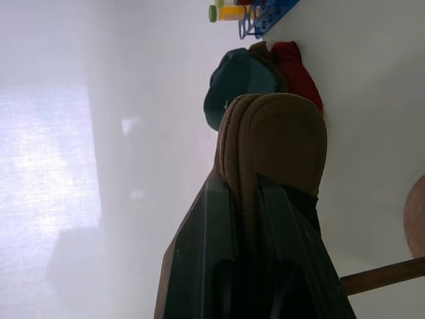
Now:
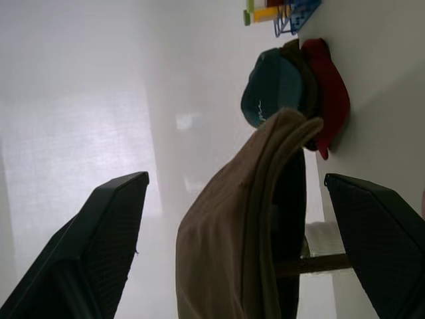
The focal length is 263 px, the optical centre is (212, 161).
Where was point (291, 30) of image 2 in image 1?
[255, 34]
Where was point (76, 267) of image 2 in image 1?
on the gripper
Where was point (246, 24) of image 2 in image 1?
[212, 20]
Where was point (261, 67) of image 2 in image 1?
[228, 66]
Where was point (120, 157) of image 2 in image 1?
[53, 158]
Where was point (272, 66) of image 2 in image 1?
[241, 66]
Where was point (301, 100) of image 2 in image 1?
hidden
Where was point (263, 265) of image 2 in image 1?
on the gripper
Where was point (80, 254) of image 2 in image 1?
on the gripper
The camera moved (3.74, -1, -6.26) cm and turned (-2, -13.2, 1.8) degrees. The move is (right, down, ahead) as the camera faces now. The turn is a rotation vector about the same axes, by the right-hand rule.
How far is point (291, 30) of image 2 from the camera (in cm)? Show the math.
In image 1: (255, 34)
Lens distortion: small
With the camera's turn undone = (255, 34) rotated by (2, 13.2, -1.8) degrees = (318, 11)
Parallax in x = 318 - 291 = 27 px
Pixels from centre = 318 - 212 = 106 px
Depth = (focal length · move right - pixels from centre · move ahead) / parallax = (263 · 3.74 - 106 · (-6.26)) / 27 = (983.62 - (-663.56)) / 27 = 1647.18 / 27 = 61.0 cm
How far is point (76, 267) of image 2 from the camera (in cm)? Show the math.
In image 1: it moves with the camera, so can't triangulate
Depth by eye ≈ 5.8 cm
